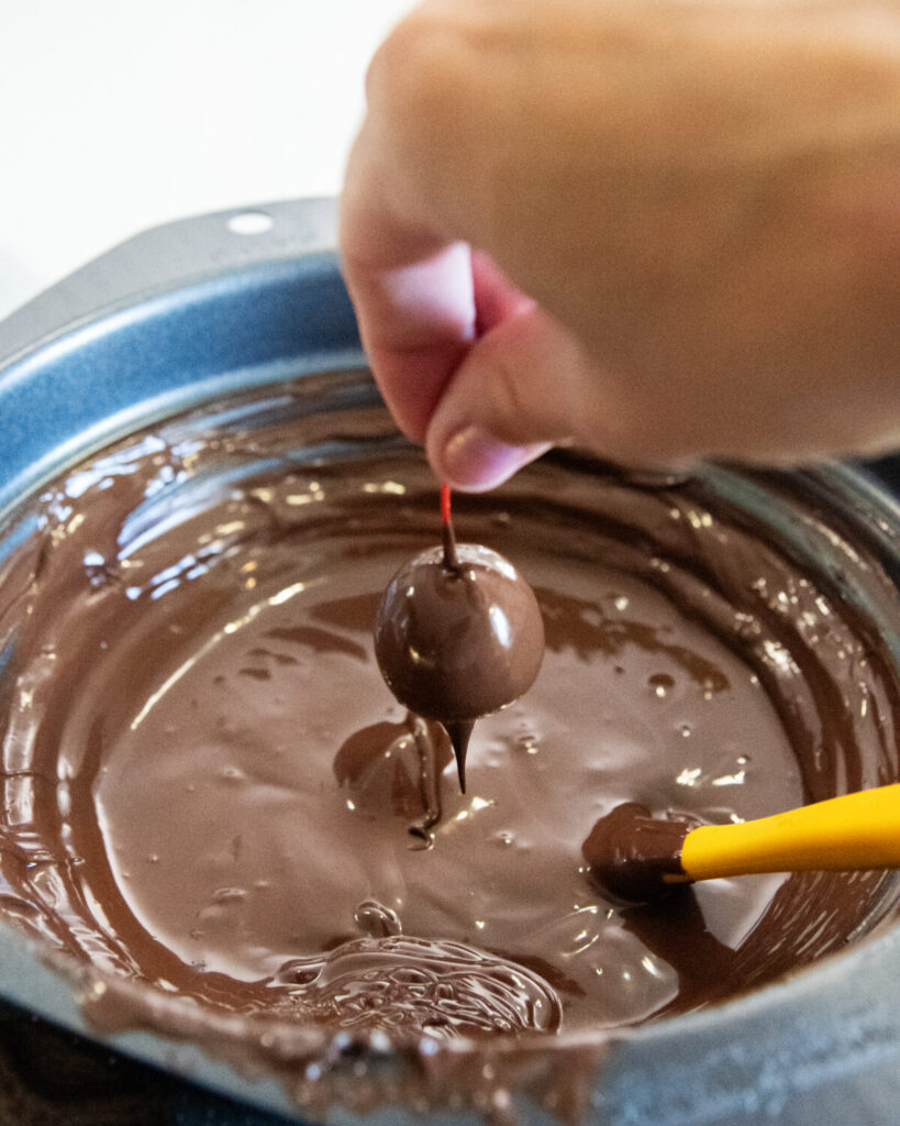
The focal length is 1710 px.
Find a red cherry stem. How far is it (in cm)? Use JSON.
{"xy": [447, 531], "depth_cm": 27.7}
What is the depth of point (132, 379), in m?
0.358
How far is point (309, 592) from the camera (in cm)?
36.0
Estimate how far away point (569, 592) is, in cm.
35.9
